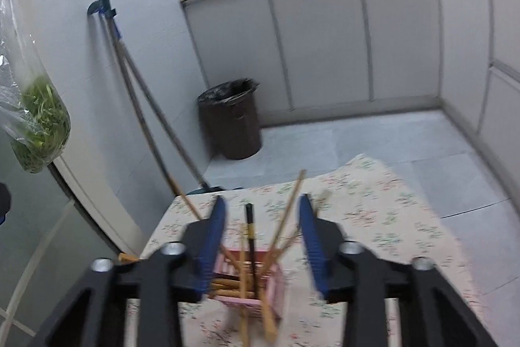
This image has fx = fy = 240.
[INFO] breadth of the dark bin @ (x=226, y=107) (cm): 24.0
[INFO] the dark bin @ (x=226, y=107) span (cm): 36.0
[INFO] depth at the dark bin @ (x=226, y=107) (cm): 95.3
